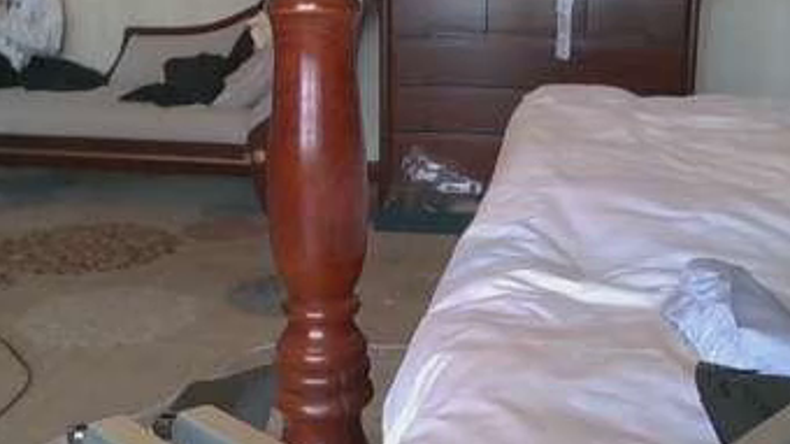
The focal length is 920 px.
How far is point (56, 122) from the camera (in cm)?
339.8
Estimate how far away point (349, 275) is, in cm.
89.4
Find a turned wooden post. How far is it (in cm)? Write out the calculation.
Pixel: (307, 47)
Edges: (273, 35), (359, 31)
Span in pixels = sqrt((359 - 273)^2 + (35 - 31)^2) = 86 px
Real span: about 7.9 cm
Depth = focal length * real span / span in pixels = 920 * 7.9 / 86 = 84.5 cm
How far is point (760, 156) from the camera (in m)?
1.219
